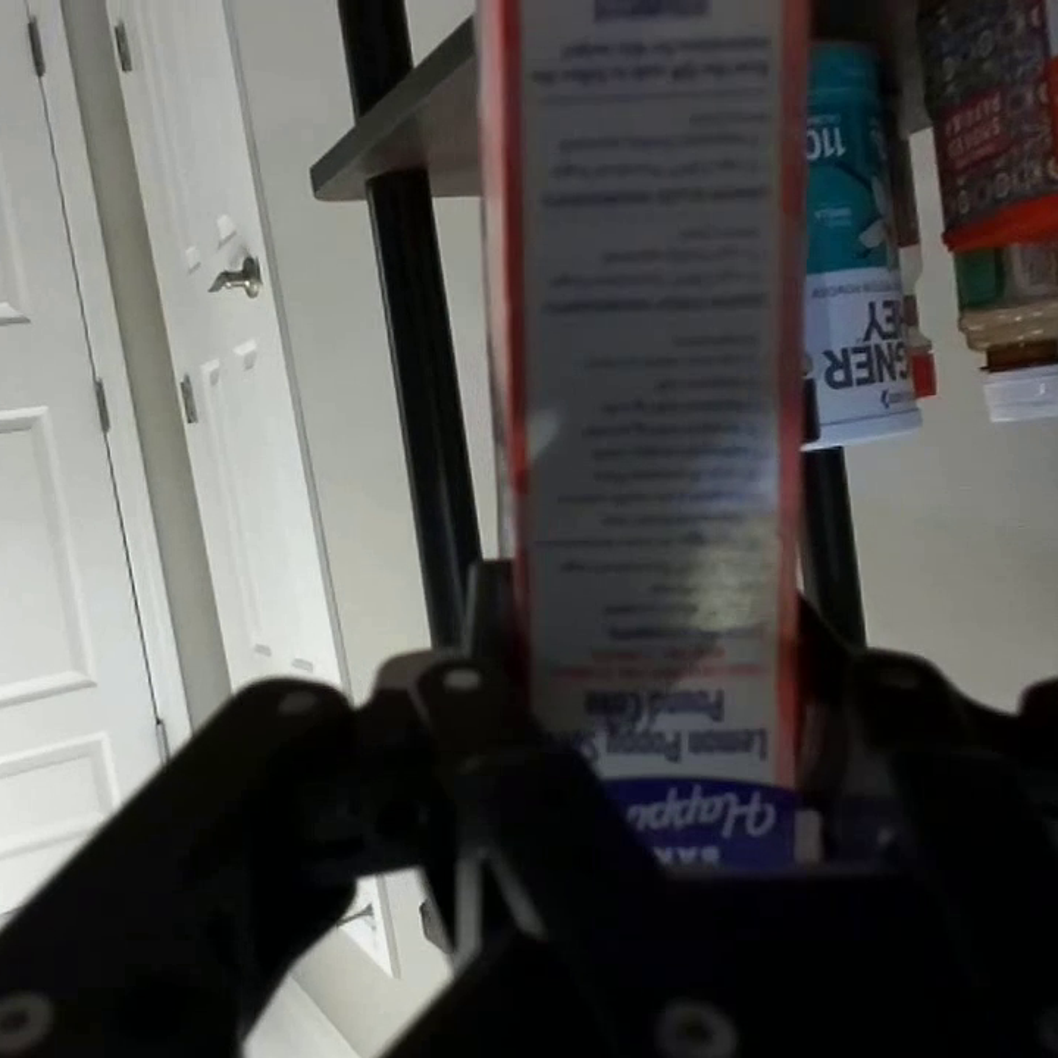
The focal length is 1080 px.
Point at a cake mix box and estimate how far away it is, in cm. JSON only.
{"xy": [659, 368], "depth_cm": 13.4}
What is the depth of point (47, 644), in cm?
227.6
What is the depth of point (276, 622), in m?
2.03
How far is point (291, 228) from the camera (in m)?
1.64
